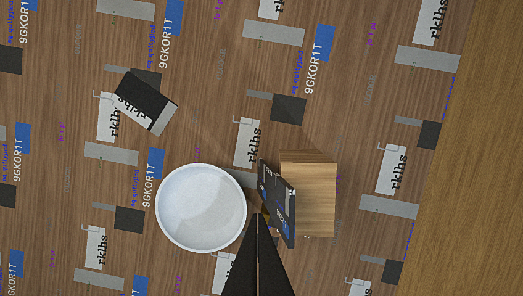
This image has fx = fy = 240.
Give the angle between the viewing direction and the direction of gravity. About 8°.
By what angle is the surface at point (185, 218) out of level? About 2°.
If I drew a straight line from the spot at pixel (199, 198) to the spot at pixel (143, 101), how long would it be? About 6.2 in.
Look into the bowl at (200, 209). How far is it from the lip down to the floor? About 1.0 in.
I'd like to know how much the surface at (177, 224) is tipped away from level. About 47°.
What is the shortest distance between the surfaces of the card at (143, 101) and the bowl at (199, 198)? About 2.3 in.
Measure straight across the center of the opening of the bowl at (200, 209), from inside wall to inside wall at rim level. About 4.6 in.
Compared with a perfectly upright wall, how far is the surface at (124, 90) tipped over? About 90°.
